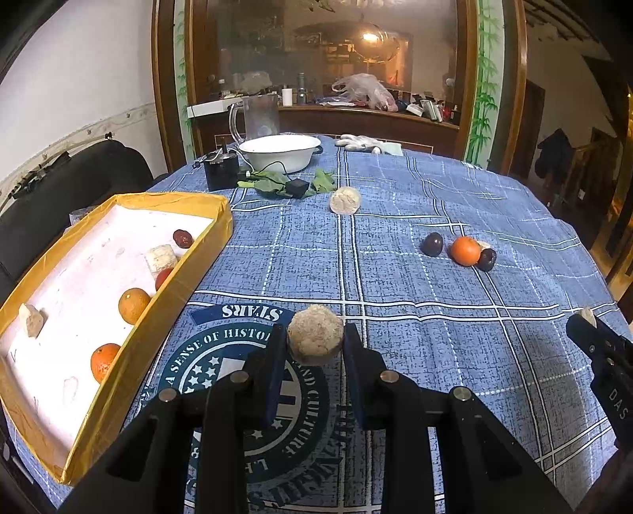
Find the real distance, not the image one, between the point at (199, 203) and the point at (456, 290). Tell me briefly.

Estimated: 30.2cm.

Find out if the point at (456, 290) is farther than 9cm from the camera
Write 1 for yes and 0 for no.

1

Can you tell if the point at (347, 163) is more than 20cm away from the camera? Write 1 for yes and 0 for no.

1

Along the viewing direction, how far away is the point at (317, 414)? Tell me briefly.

13.0cm.

